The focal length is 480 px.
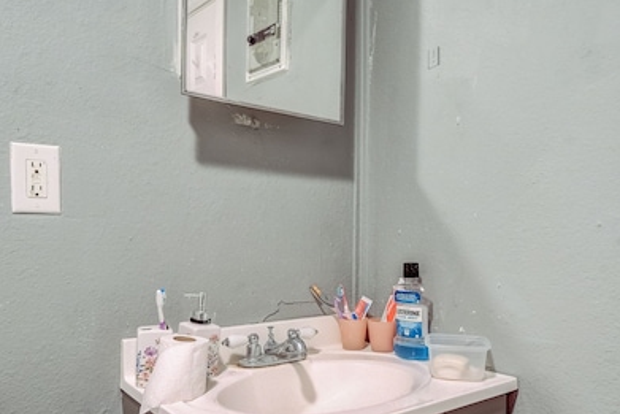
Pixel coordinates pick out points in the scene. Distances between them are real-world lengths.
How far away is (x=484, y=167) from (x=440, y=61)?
0.86 ft

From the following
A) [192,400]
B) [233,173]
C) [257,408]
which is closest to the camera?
[192,400]

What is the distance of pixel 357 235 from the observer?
1228 millimetres

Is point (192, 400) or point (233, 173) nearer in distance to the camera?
point (192, 400)

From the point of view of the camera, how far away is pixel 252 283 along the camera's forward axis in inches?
41.2

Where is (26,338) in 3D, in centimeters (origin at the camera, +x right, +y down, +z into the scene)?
(-47, 22, 79)

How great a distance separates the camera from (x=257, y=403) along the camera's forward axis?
858 millimetres

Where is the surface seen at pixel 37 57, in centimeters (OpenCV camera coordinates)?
(-45, -24, 84)

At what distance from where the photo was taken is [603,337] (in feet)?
2.48

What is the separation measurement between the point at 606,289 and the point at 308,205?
631mm

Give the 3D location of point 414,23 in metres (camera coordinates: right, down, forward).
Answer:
(0.24, -0.41, 1.13)

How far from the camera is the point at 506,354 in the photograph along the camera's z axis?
0.89m

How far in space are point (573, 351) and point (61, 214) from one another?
907 millimetres

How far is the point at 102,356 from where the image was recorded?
2.82 feet

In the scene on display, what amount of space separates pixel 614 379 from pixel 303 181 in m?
0.72

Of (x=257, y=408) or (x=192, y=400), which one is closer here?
(x=192, y=400)

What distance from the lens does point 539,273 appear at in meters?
0.85

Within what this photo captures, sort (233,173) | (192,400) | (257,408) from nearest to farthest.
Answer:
(192,400), (257,408), (233,173)

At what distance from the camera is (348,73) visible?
1.25 metres

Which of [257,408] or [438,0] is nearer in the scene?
[257,408]

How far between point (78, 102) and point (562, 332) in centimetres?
93

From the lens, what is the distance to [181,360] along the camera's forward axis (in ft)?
2.34

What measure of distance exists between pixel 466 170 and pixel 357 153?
332mm
